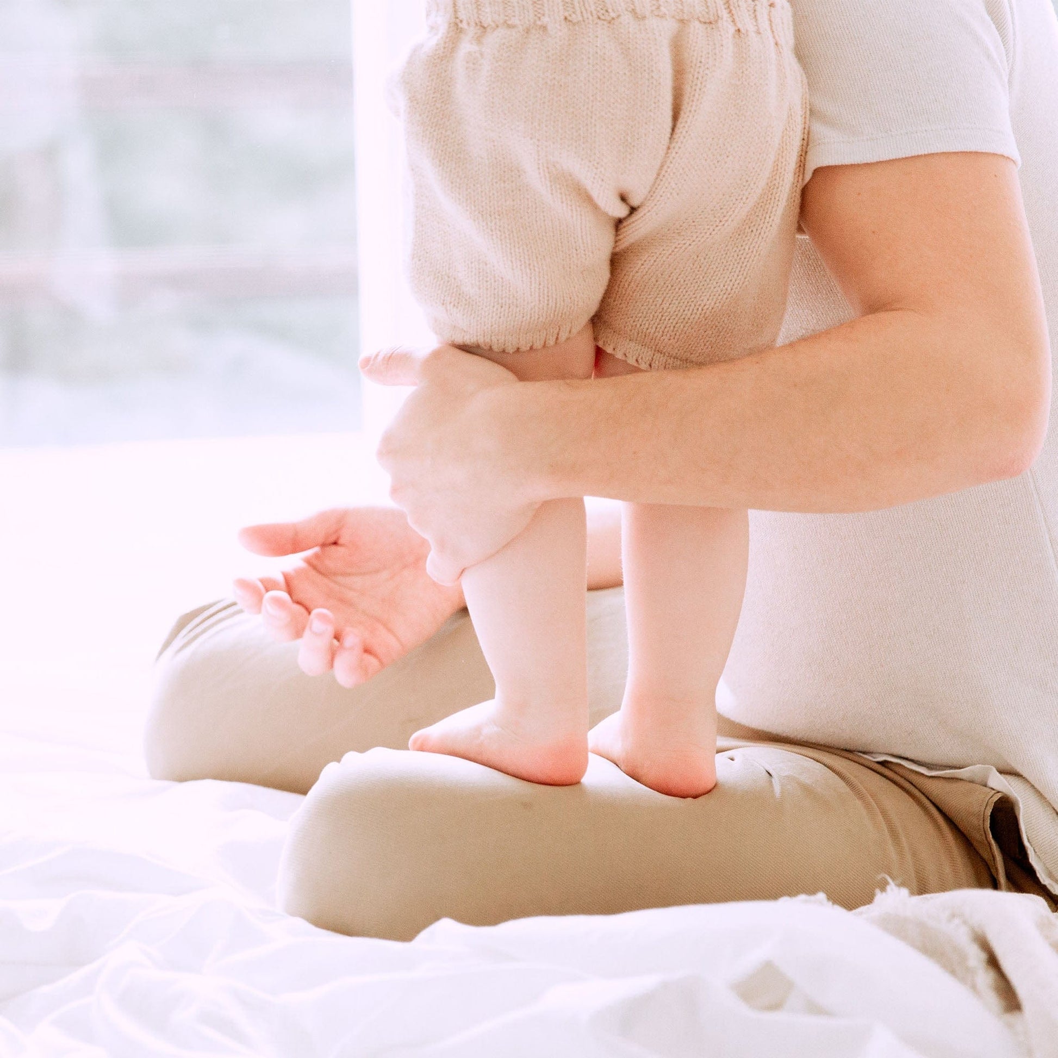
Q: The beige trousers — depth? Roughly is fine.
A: Around 38 in.
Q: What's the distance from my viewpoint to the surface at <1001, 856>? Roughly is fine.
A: Around 40 in.
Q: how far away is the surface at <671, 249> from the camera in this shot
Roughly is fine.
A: Around 38 in.
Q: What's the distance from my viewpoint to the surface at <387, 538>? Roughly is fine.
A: Around 51 in.
